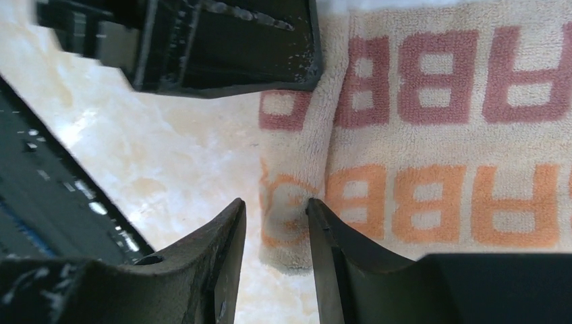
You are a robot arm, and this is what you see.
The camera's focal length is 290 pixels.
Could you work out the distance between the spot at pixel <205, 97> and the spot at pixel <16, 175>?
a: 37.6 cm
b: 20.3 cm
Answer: b
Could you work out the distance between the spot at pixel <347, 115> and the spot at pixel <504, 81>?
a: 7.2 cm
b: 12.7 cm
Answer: a
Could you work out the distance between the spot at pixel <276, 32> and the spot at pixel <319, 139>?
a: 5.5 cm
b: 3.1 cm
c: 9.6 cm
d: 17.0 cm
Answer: a
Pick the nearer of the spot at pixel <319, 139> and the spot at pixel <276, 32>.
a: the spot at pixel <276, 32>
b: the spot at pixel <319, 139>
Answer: a
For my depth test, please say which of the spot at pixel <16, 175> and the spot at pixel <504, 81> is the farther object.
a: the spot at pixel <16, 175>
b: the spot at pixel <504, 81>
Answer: a
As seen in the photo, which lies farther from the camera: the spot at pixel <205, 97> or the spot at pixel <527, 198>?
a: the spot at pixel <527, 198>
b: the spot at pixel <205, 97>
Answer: a
